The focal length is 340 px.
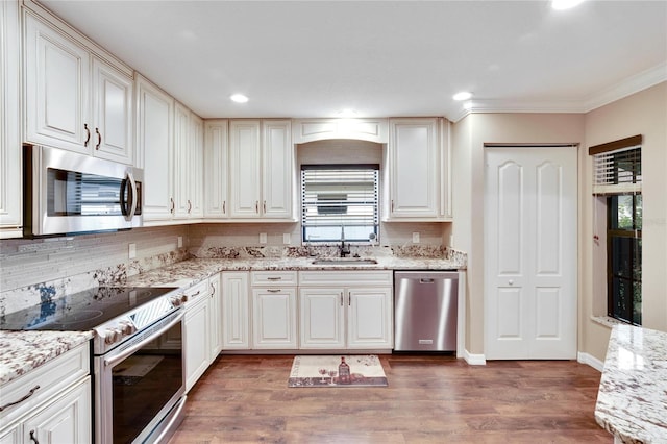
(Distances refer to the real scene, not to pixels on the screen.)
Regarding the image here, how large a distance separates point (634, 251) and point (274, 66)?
3219mm

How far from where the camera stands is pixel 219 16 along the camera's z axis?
69.2 inches

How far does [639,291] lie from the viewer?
280 cm

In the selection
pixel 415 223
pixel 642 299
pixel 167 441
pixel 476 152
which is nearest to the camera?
pixel 167 441

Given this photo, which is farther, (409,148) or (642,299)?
(409,148)

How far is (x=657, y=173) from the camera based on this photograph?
7.89 feet

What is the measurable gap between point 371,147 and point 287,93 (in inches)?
55.7

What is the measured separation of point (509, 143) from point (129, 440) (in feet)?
11.6

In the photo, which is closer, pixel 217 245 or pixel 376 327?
pixel 376 327

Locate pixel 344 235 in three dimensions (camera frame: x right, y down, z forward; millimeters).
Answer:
(130, 155, 4059)

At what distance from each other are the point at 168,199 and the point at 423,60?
2272 millimetres

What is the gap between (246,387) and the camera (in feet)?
9.09

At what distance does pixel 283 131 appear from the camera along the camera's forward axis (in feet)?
12.0

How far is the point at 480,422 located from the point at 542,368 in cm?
119

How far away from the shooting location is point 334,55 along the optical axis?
7.20 ft

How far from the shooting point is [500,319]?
10.6 feet

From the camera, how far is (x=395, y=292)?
332 centimetres

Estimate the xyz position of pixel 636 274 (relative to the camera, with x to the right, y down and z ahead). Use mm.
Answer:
(2499, 434, 2811)

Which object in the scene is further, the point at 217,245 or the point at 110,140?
the point at 217,245

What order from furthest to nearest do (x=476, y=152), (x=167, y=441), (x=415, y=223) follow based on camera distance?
(x=415, y=223)
(x=476, y=152)
(x=167, y=441)

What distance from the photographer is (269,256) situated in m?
3.96

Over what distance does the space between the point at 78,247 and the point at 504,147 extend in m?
3.54

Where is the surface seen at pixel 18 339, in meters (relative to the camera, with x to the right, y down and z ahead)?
(-1.29, 0.48, 1.39)
